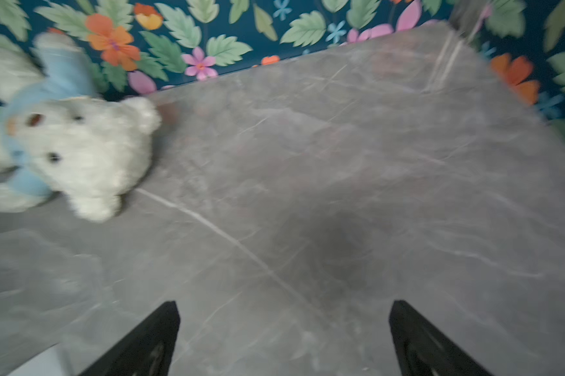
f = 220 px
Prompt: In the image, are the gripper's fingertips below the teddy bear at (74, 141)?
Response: Yes.

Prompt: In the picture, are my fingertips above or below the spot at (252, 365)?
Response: The fingertips appear above the spot at (252, 365) in the picture.

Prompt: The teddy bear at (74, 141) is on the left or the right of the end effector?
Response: Left for the teddy bear at (74, 141).

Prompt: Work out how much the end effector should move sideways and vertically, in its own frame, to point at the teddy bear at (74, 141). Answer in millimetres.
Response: Move 223 millimetres to the left and 26 millimetres up.

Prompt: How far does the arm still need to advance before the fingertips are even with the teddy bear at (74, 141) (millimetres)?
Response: Estimated 169 millimetres.

